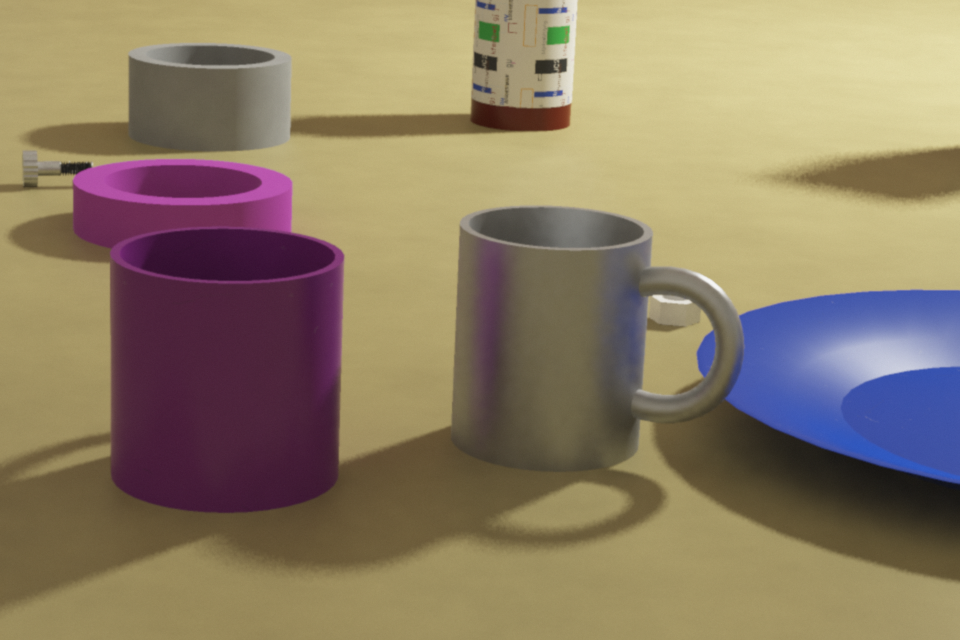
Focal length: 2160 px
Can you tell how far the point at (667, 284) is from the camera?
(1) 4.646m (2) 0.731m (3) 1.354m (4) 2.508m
2

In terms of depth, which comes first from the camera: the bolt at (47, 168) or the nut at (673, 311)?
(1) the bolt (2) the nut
2

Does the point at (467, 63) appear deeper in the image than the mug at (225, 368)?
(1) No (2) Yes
2

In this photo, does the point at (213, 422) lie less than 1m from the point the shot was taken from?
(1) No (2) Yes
2

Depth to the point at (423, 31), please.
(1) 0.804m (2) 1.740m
2

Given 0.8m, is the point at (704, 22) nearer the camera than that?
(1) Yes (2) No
2

